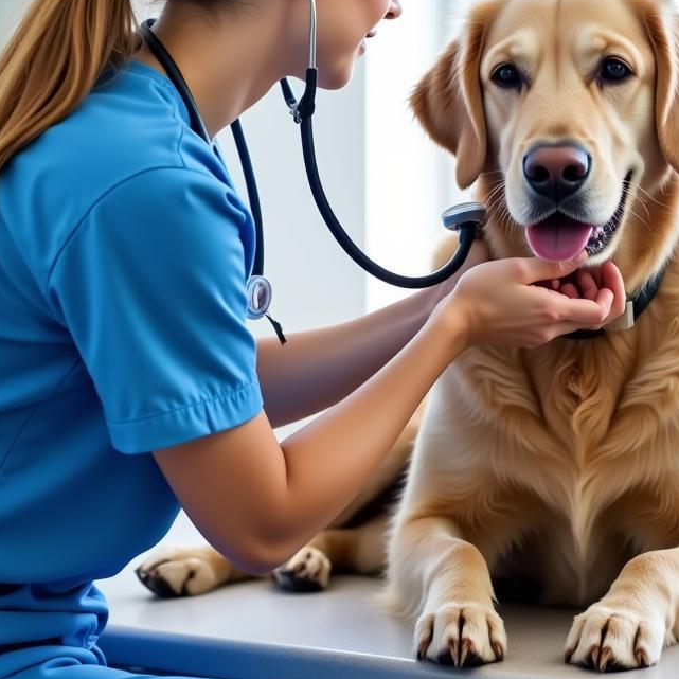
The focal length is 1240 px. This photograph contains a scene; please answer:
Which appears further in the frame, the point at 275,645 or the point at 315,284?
the point at 315,284

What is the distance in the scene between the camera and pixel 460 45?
4.95ft

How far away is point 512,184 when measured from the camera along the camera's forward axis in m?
1.33

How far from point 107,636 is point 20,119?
21.3 inches

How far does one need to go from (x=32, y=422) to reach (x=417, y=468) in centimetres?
53

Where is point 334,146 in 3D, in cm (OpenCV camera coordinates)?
(-1, -42, 268)

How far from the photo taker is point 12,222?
40.2 inches

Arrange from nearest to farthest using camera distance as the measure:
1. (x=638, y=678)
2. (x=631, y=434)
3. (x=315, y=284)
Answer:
(x=638, y=678) < (x=631, y=434) < (x=315, y=284)

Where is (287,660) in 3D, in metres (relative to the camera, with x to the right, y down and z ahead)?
(-0.05, 0.30, 1.17)

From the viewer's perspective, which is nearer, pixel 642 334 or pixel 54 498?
pixel 54 498

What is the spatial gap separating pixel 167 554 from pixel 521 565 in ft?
1.37

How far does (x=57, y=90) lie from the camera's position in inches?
42.3

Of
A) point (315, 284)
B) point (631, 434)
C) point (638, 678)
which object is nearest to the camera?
point (638, 678)

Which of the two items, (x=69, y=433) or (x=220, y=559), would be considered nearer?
(x=69, y=433)

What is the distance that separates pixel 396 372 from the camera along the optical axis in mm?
1141

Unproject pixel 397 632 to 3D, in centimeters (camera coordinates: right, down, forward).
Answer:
(6, 29, 124)

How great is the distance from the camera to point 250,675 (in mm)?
1194

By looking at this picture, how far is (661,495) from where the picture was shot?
1334 millimetres

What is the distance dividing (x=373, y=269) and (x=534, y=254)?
7.2 inches

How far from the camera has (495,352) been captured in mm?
1388

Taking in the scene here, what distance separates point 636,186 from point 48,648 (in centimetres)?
78

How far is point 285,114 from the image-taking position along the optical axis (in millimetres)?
2773

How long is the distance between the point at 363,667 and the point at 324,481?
18 cm
